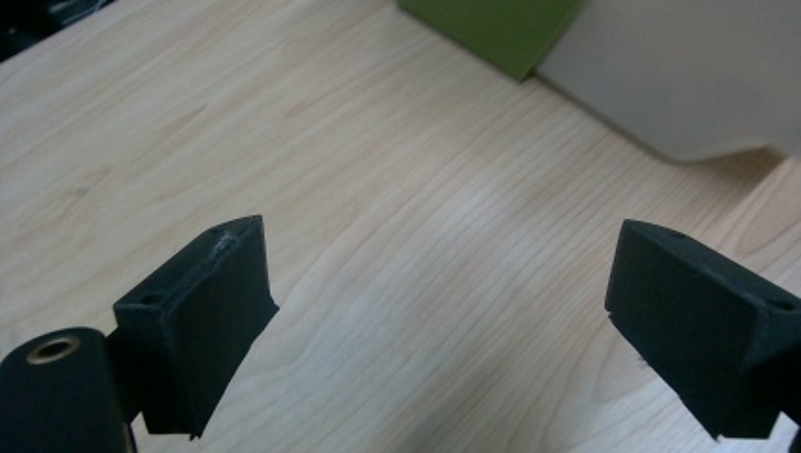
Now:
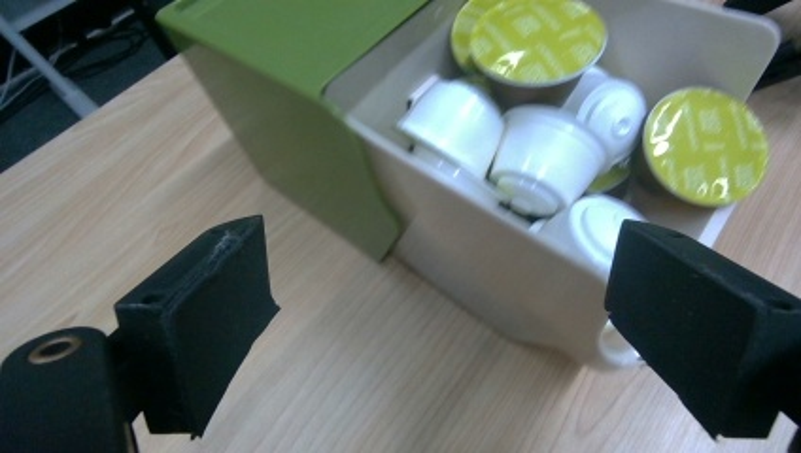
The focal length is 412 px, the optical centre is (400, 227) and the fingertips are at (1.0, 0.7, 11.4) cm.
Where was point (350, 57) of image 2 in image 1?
out of view
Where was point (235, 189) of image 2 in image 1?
[365, 13]
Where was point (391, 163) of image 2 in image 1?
out of view
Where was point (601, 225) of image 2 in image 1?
out of view
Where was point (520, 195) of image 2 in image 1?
out of view
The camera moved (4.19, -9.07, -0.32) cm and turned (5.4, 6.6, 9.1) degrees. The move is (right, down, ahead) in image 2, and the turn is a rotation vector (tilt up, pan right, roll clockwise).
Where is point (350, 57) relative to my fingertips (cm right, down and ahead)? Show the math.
In image 1: out of view, so can't triangulate
Estimated depth ~ 15.7 cm
Right of the camera = (x - centre x) * depth / focal length = (350 - 400) * 15.7 / 412 = -1.9 cm
Down from the camera = (y - centre y) * depth / focal length = (57 - 227) * 15.7 / 412 = -6.5 cm
From the fingertips = (right, down, depth) - fingertips = (-1.9, -6.5, 15.7) - (1.0, 0.7, 11.4) = (-2.9, -7.2, 4.3) cm
Between the fingers? no
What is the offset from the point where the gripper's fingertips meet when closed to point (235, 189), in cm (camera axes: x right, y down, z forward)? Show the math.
In image 1: (365, 13)
Lens distortion: small
With the camera's turn undone = (365, 13) rotated by (-5.4, -6.6, -9.1) degrees = (289, 68)
Parallax in y = 68 - 189 = -121 px
Pixels from centre = 68 - 227 = -159 px
Depth = (focal length * move down - pixels from centre * move ahead) / parallax = (412 * (-9.07) - (-159) * (-0.32)) / (-121) = (-3736.84 - 50.88) / (-121) = -3787.72 / (-121) = 31.3 cm
Right of the camera = (x - centre x) * depth / focal length = (235 - 400) * 31.3 / 412 = -12.5 cm
Down from the camera = (y - centre y) * depth / focal length = (189 - 227) * 31.3 / 412 = -2.9 cm
From the fingertips = (right, down, depth) - fingertips = (-12.5, -2.9, 31.3) - (1.0, 0.7, 11.4) = (-13.5, -3.6, 19.9) cm
Between the fingers? no
